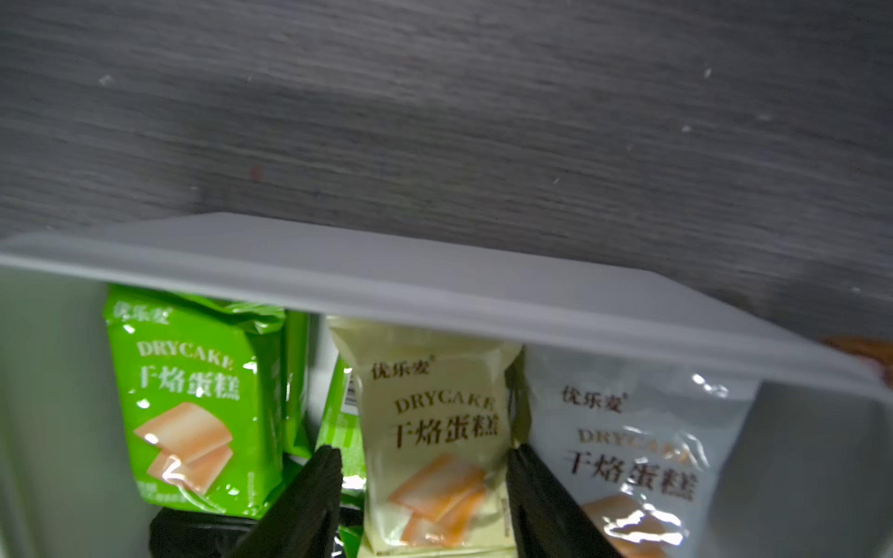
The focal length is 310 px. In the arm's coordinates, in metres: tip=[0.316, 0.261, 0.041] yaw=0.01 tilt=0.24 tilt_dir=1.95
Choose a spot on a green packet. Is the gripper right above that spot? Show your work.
Green packet: pixel (194, 401)
Spot straight below the gripper: (436, 459)
Offset right in the picture ≈ -0.068 m
Offset up in the picture ≈ 0.020 m
Picture right, in the arm's axes = (cos(yaw), sin(yaw)) = (cos(0.01), sin(0.01)) = (1.000, 0.010)
Picture up, in the arm's axes = (-sin(yaw), cos(yaw)) = (-0.010, 1.000)
Move = offset right × picture right + offset up × picture up = -0.068 × (1.000, 0.010) + 0.020 × (-0.010, 1.000) = (-0.068, 0.019) m
Target = tip + move = (0.316, 0.261) + (-0.068, 0.019) = (0.248, 0.280) m
Distance to move = √((-0.068)² + 0.019²) = 0.071 m
Lined up (within 0.02 m)? 0.071 ≥ 0.02, so no
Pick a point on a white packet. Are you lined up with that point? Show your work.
White packet: pixel (638, 459)
Spot straight below the gripper: (436, 459)
Offset right in the picture ≈ 0.054 m
Offset up in the picture ≈ 0.009 m
Picture right, in the arm's axes = (cos(yaw), sin(yaw)) = (cos(0.01), sin(0.01)) = (1.000, 0.010)
Picture up, in the arm's axes = (-sin(yaw), cos(yaw)) = (-0.010, 1.000)
Move = offset right × picture right + offset up × picture up = 0.054 × (1.000, 0.010) + 0.009 × (-0.010, 1.000) = (0.054, 0.010) m
Target = tip + move = (0.316, 0.261) + (0.054, 0.010) = (0.370, 0.271) m
Distance to move = √(0.054² + 0.010²) = 0.055 m
Lined up (within 0.02 m)? 0.055 ≥ 0.02, so no
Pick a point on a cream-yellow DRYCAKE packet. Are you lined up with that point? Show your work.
Cream-yellow DRYCAKE packet: pixel (434, 425)
Spot straight below the gripper: (436, 459)
Offset right in the picture ≈ 0.001 m
Offset up in the picture ≈ 0.022 m
Picture right, in the arm's axes = (cos(yaw), sin(yaw)) = (cos(0.01), sin(0.01)) = (1.000, 0.010)
Picture up, in the arm's axes = (-sin(yaw), cos(yaw)) = (-0.010, 1.000)
Move = offset right × picture right + offset up × picture up = 0.001 × (1.000, 0.010) + 0.022 × (-0.010, 1.000) = (0.001, 0.022) m
Target = tip + move = (0.316, 0.261) + (0.001, 0.022) = (0.317, 0.283) m
Distance to move = √(0.001² + 0.022²) = 0.022 m
Lined up (within 0.02 m)? 0.022 ≥ 0.02, so no
